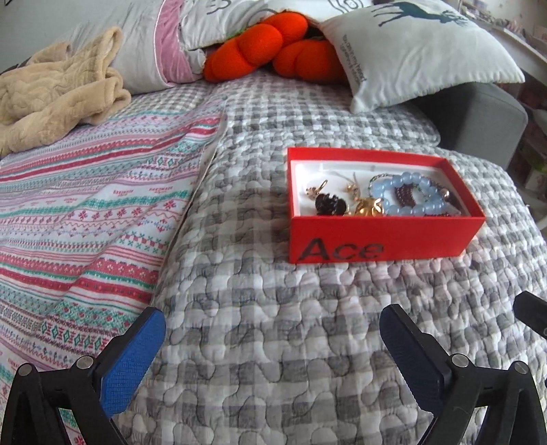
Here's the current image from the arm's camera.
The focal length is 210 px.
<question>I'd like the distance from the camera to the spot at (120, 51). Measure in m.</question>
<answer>~0.550m</answer>
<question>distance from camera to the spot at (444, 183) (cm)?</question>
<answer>~21.9cm</answer>
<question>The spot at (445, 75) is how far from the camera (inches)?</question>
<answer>~12.4in</answer>
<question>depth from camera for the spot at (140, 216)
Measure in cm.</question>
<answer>~30.7cm</answer>
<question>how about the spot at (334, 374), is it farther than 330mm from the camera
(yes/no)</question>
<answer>no</answer>
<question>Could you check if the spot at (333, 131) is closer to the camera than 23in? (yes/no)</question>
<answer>yes</answer>
